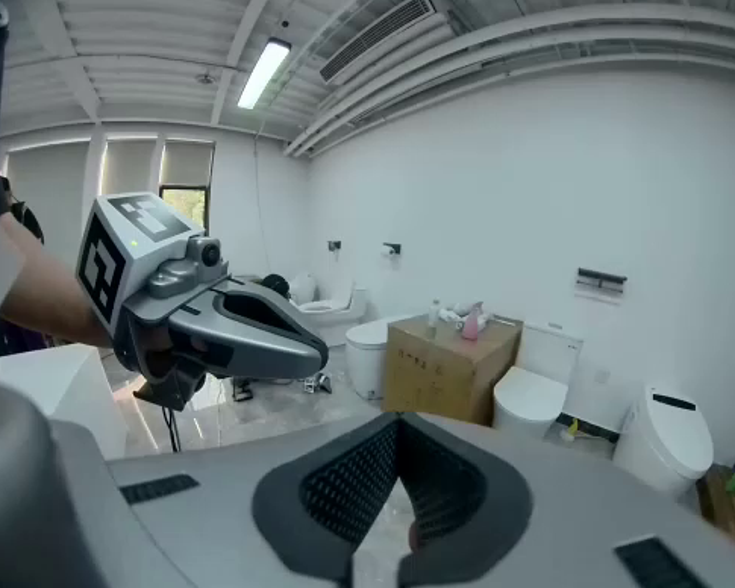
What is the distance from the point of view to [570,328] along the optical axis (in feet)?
3.787

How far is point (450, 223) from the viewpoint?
1.859 meters

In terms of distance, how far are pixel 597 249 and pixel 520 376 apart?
3.137 ft

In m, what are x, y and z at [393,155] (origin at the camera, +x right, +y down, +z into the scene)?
(0.254, -1.562, 2.336)

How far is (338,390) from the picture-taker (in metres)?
1.793

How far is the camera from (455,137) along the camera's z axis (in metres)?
1.715

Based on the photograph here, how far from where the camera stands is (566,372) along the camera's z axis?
100.1 cm

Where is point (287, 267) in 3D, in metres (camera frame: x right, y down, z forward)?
(-1.477, -0.485, 4.148)

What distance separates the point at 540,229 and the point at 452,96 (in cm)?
153.3

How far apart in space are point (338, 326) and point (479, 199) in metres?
1.930

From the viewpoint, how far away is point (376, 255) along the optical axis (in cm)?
269.1

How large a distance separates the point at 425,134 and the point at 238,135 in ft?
10.608

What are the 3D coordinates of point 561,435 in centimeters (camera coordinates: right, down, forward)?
(132.1, 100.5, 108.8)

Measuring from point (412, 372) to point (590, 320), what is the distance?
120.9cm

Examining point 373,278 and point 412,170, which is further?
point 373,278

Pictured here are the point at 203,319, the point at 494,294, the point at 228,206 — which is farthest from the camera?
the point at 228,206

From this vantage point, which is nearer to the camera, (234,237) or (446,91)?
(446,91)

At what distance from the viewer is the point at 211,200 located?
3.290 m

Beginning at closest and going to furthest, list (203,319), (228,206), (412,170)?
(203,319) < (412,170) < (228,206)

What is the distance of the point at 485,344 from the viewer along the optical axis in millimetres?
1082

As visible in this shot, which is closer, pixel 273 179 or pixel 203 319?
pixel 203 319

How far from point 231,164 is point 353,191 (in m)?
2.271

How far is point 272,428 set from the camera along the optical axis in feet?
4.402
